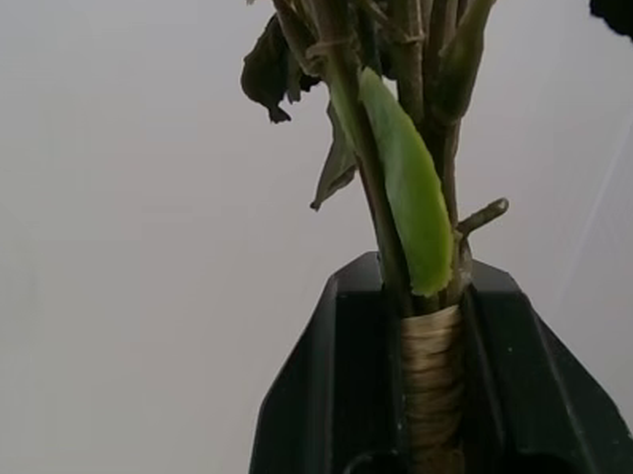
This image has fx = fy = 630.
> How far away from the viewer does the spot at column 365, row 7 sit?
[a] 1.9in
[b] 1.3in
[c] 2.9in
c
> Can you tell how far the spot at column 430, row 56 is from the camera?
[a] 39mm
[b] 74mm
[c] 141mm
b
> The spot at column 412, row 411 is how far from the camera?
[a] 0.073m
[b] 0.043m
a
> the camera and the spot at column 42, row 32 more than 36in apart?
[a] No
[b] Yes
a
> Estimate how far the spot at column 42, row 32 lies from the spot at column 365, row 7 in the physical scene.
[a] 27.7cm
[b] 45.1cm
b
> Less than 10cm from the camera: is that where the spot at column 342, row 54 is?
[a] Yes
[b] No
a
